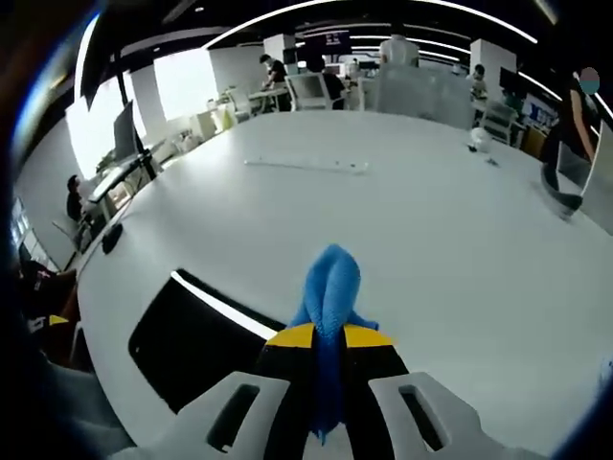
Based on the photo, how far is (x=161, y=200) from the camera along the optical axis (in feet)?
1.338

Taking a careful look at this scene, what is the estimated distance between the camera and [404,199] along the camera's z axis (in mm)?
299

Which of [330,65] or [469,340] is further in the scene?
[330,65]

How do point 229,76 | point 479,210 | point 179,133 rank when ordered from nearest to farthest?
point 479,210
point 179,133
point 229,76

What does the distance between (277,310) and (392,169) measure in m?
0.336

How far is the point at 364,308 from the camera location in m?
0.187

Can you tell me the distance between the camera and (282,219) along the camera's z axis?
292mm

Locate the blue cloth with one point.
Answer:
[329,287]

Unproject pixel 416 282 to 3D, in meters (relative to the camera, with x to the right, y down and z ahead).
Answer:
(0.106, 0.052, 0.198)

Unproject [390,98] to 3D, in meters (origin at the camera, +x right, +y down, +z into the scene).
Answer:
(0.323, -0.619, 0.723)

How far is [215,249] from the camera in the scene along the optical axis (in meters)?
0.263

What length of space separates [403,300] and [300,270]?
118 mm

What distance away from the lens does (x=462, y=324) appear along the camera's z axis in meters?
0.154

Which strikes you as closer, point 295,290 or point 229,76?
point 295,290

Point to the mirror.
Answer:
(201,339)

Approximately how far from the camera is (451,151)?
0.442 metres

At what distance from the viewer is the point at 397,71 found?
2.072 ft

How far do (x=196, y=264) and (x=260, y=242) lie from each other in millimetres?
99

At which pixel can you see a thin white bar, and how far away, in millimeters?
[306, 165], 411 millimeters

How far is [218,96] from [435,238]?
4.742 metres
